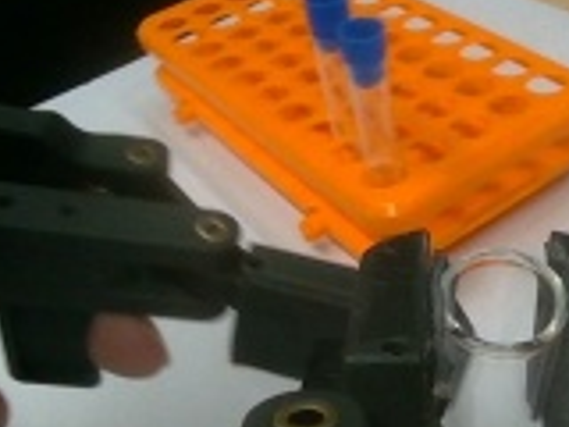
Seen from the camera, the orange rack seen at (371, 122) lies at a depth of 28.1 cm.
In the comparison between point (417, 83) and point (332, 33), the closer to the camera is point (332, 33).
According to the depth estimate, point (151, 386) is 31.3 cm from the camera.
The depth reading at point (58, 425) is 31.0 cm.
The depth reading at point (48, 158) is 13.3 cm.
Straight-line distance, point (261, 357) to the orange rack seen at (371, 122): 16.1 cm.
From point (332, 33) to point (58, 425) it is 18.1 cm.
